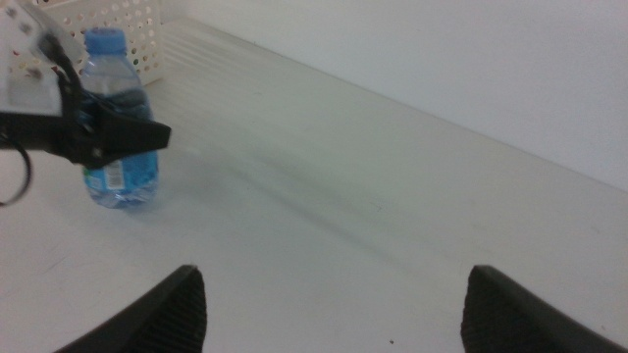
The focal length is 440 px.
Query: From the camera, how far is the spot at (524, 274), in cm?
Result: approx. 42 cm
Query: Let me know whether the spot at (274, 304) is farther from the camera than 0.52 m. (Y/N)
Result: N
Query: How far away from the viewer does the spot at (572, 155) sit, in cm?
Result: approx. 54 cm
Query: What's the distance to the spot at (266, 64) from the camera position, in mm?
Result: approx. 708 mm
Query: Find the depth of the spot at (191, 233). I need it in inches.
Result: approx. 17 in
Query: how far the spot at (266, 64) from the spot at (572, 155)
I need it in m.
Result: approx. 0.45 m
